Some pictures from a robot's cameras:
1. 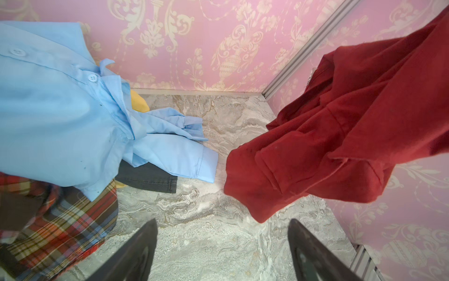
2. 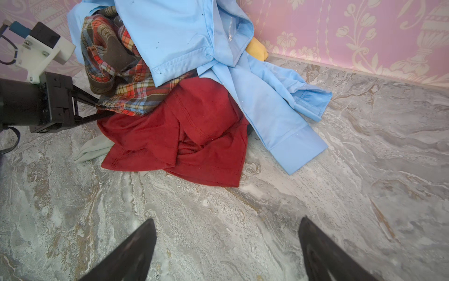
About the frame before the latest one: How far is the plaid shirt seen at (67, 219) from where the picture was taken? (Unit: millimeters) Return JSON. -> {"value_mm": 241}
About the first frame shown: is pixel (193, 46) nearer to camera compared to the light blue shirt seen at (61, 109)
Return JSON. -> {"value": false}
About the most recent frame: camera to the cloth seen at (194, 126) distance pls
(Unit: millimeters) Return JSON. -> {"value_mm": 275}
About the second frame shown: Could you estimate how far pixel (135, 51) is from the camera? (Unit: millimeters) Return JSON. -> {"value_mm": 263}
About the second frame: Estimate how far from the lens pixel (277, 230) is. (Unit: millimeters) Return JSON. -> {"value_mm": 233}
